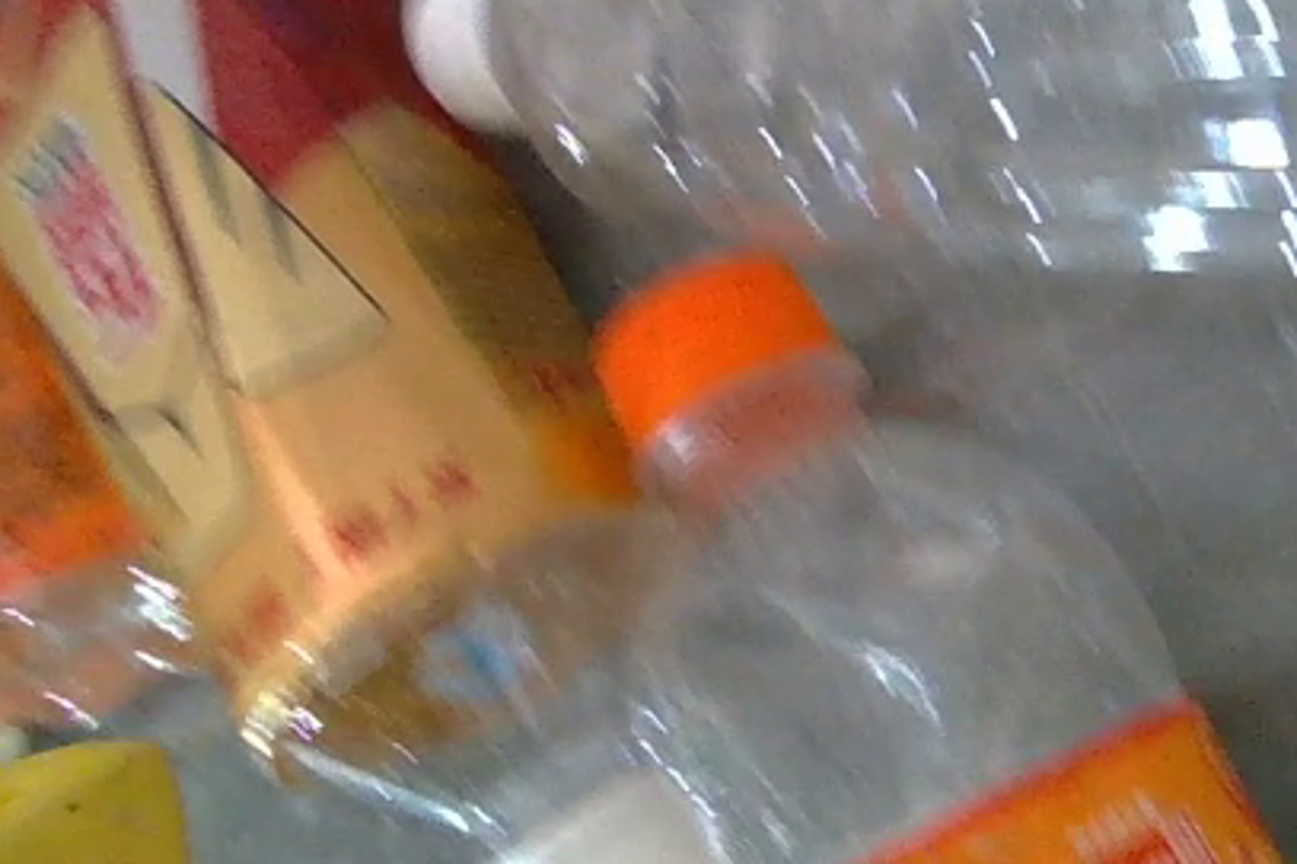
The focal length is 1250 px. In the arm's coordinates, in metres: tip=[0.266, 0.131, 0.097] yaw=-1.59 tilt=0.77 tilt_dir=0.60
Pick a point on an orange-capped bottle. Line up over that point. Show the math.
Orange-capped bottle: pixel (871, 664)
Going straight down, the gripper lands at: (943, 738)
Error right in the image ≈ -0.009 m
Error up in the image ≈ 0.007 m
Image right, in the arm's axes = (cos(yaw), sin(yaw)) = (cos(-1.59), sin(-1.59)) = (-0.019, -1.000)
Image up, in the arm's axes = (-sin(yaw), cos(yaw)) = (1.000, -0.019)
Move = error right × image right + error up × image up = -0.009 × (-0.019, -1.000) + 0.007 × (1.000, -0.019) = (0.007, 0.009) m
Target = tip + move = (0.266, 0.131) + (0.007, 0.009) = (0.273, 0.140) m
Length of the move = √(0.007² + 0.009²) = 0.011 m
Lined up already (within 0.02 m)? 0.011 < 0.02, so yes
